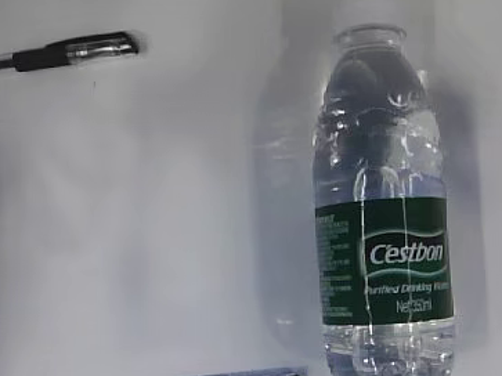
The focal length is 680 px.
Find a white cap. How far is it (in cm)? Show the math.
Location: (365, 6)
Edge pixels: (335, 12), (399, 5)
Span in pixels = sqrt((399 - 335)^2 + (12 - 5)^2) = 64 px
Physical span ≈ 2.9 cm
Depth = focal length * physical span / span in pixels = 680 * 2.9 / 64 = 30.8 cm
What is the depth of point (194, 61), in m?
0.35
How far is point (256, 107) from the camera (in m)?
0.35
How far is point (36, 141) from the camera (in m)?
0.37
